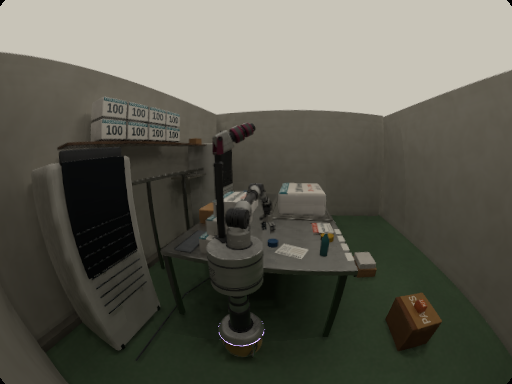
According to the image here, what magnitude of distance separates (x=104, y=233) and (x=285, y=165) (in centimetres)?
448.3

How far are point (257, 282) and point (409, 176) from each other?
4051mm

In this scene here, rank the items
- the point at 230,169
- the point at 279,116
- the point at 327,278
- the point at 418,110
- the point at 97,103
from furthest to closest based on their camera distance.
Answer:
the point at 279,116 > the point at 230,169 > the point at 418,110 > the point at 327,278 > the point at 97,103

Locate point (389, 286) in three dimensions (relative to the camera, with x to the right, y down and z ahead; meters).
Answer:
(1.803, 1.276, 1.909)

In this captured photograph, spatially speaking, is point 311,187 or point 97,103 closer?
point 97,103

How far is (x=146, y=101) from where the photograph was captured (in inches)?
95.97

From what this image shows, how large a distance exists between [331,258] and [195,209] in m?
3.319

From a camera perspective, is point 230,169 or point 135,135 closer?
point 135,135

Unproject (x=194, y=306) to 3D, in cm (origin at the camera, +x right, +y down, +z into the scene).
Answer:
(-70.8, 131.9, 184.4)

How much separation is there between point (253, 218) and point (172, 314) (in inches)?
60.55

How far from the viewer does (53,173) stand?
2.306 ft

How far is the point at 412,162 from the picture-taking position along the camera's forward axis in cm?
304.2

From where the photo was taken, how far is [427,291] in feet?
5.138

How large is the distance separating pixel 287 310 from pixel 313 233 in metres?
0.924

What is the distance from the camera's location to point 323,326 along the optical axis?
1518mm

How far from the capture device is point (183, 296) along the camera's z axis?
1.970 meters

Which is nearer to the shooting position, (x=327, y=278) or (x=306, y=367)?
(x=306, y=367)

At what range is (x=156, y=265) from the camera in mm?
2609

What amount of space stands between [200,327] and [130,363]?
32.91 inches

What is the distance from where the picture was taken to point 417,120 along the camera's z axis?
2.672 metres

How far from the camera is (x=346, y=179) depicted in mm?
4738

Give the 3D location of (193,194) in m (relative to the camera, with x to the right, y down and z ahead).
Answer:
(-1.361, 0.054, 4.002)

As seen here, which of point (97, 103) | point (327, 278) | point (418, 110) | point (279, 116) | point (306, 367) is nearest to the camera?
point (306, 367)
